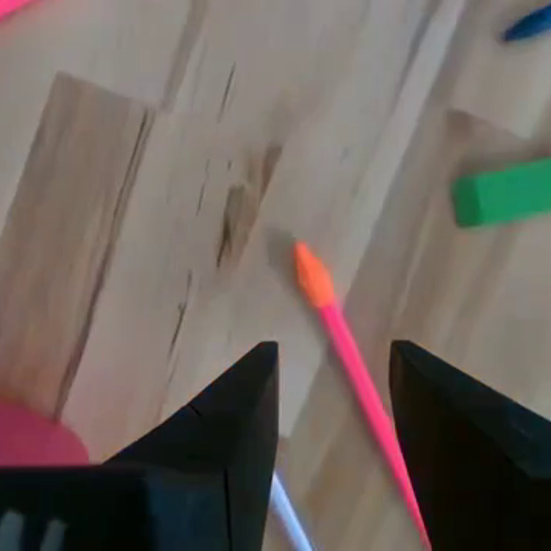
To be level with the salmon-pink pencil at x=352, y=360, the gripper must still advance 0.076m.
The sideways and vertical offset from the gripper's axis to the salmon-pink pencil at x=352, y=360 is 0.012m right and 0.044m down.
